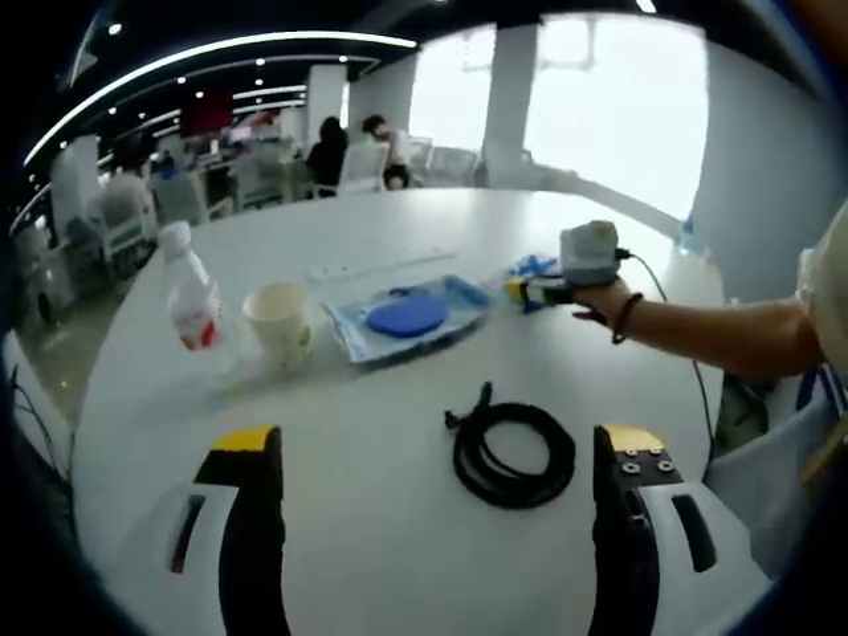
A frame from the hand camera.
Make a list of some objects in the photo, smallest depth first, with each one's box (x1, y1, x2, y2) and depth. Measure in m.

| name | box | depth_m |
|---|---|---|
| coiled black cable | [445, 383, 575, 510] | 0.188 |
| paper cup | [242, 282, 313, 370] | 0.256 |
| dark bracelet | [612, 293, 644, 344] | 0.277 |
| blue oval object | [366, 294, 448, 339] | 0.354 |
| white chair | [482, 143, 539, 191] | 1.372 |
| white chair | [313, 142, 390, 197] | 1.917 |
| white chair | [233, 148, 285, 211] | 2.112 |
| white chair | [425, 147, 480, 188] | 2.466 |
| white chair | [408, 138, 433, 187] | 2.646 |

